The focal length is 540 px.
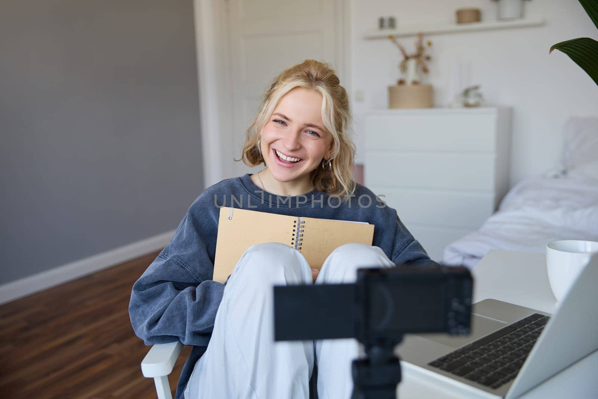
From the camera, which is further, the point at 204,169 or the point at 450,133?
the point at 204,169

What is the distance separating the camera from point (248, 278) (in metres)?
0.81

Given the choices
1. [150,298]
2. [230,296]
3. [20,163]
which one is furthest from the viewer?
[20,163]

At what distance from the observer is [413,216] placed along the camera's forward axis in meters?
3.21

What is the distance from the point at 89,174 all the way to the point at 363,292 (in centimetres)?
320

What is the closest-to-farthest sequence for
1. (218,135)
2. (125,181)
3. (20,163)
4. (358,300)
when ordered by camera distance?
1. (358,300)
2. (20,163)
3. (125,181)
4. (218,135)

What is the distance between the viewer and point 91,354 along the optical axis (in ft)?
7.39

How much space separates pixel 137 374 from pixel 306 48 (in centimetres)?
271

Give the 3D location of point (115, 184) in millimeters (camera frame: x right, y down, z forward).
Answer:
(-1180, -96, 3459)

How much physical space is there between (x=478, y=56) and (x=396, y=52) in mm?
530

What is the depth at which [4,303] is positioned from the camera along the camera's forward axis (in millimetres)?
2832

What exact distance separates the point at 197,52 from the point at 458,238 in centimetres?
241

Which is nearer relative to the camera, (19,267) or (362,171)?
(19,267)

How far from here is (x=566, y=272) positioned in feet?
3.00

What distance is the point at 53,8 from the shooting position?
301cm

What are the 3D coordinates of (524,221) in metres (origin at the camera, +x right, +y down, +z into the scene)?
(0.91, 0.09, 2.18)

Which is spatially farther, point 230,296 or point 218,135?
point 218,135

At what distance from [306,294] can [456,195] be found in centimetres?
284

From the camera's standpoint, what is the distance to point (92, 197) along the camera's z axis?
130 inches

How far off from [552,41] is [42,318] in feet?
10.5

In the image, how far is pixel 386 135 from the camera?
3.20 metres

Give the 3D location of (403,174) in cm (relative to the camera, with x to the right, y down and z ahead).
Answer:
(62, -15, 320)

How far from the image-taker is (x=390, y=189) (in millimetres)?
3270
